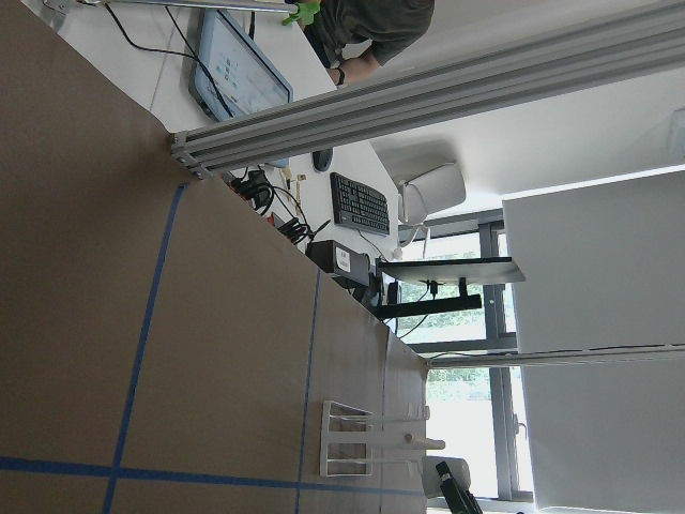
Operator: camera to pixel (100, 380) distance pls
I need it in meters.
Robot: It's roughly 0.500 meters from the lens.
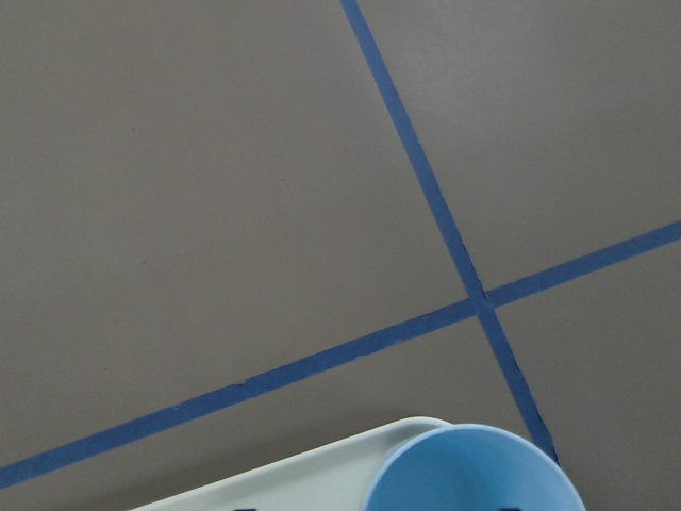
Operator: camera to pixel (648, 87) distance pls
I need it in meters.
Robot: It's roughly 0.306 meters from the lens.
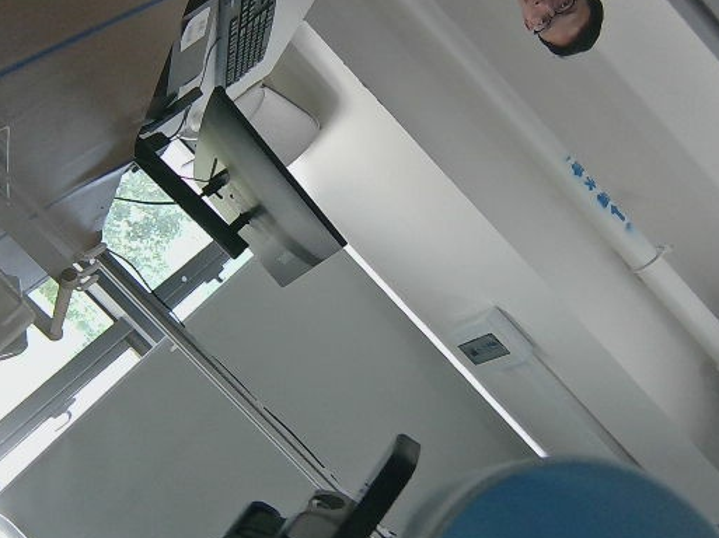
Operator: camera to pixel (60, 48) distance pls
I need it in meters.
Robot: It's roughly 0.622 meters from the lens.
